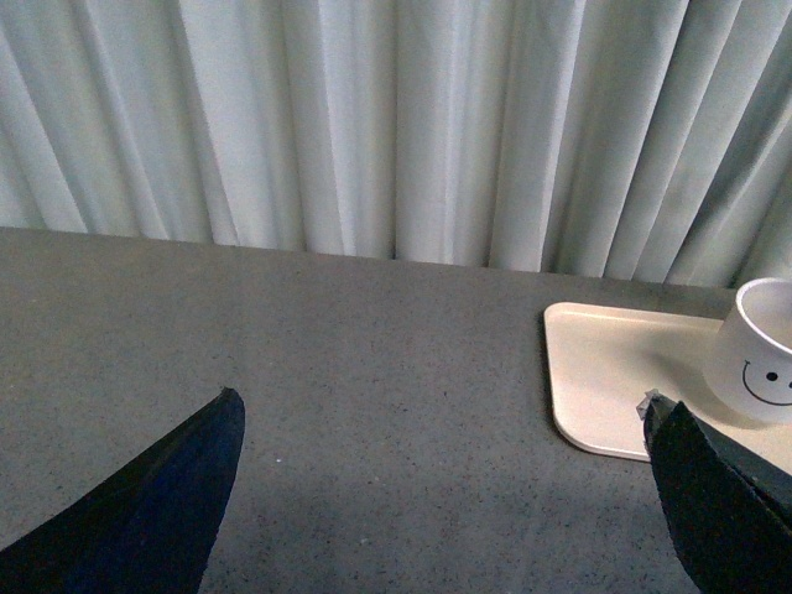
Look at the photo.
Project the fingertip-to-mug vector onto the approach axis: how long is it?
1: 0.230 meters
2: 0.115 meters
Answer: 1
Do I correct left or right to get aligned with the mug?
1: right
2: left
Answer: 1
